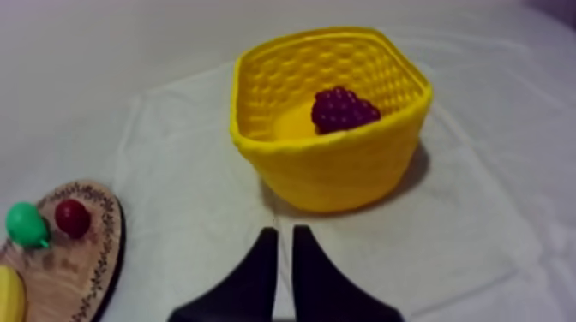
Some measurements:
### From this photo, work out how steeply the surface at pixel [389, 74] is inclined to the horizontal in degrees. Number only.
73

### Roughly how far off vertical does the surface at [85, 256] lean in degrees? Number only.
82

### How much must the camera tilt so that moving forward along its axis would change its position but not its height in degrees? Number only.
43

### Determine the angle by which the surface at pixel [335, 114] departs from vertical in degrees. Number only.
59

